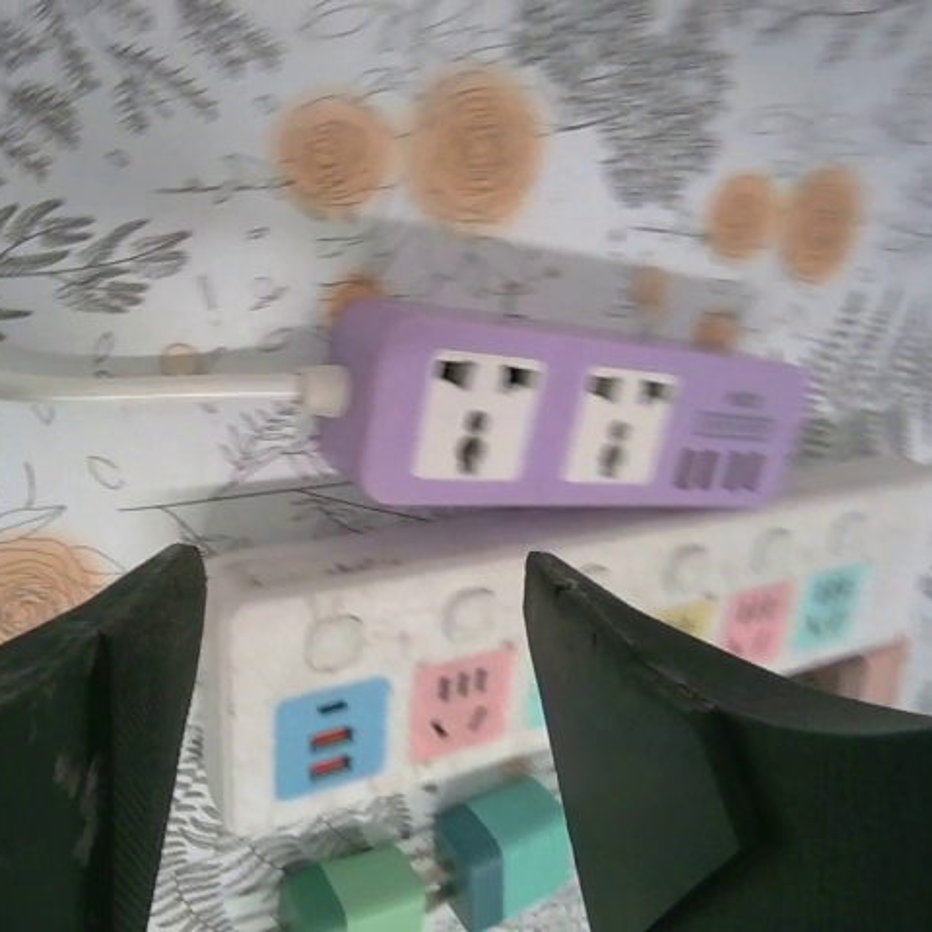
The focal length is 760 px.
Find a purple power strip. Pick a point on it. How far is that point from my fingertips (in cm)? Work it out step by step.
Where the fingertips would meet: at (362, 563), depth: about 14.9 cm
Purple power strip: at (567, 418), depth: about 21.0 cm
Forward = object depth - fingertip depth = 21.0 - 14.9 = 6.1 cm
Right of the fingertips: about 5.7 cm
Down from the fingertips: about -3.2 cm
Straight-line distance = sqrt(forward^2 + right^2 + down^2) = sqrt(6.1^2 + 5.7^2 + (-3.2)^2) = 8.9 cm
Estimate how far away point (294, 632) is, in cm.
19.6
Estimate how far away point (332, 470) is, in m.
0.221
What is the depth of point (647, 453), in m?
0.227
